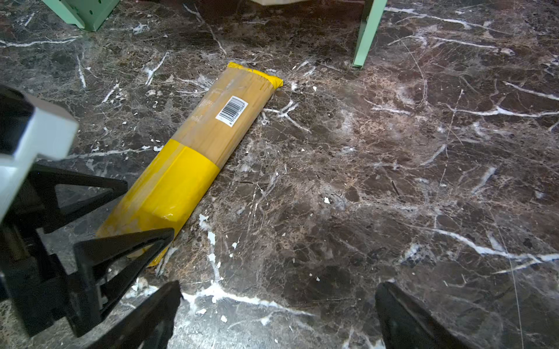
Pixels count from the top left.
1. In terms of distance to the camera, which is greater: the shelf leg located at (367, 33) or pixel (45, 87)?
Pixel (45, 87)
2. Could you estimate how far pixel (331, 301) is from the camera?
Approx. 7.6 inches
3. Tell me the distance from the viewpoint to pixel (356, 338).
Approx. 7.2 inches
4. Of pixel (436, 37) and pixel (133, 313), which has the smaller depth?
Pixel (133, 313)
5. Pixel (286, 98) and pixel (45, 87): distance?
Approx. 16.1 inches
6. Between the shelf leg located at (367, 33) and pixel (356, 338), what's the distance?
Approx. 12.2 inches
